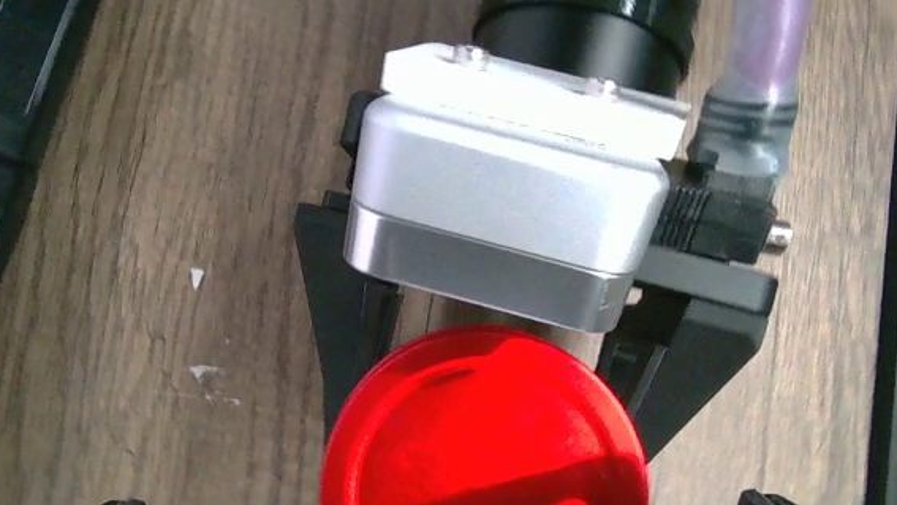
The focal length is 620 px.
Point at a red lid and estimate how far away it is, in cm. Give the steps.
Position in the image: (484, 477)
Edges: (321, 494), (647, 494)
Span in the image = 647 - 321 = 326 px
Real span ~ 6.2 cm
Depth = focal length * real span / span in the image = 620 * 6.2 / 326 = 11.8 cm
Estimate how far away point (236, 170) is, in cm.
24.6
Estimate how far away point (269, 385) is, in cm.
24.0
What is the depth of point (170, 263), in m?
0.243
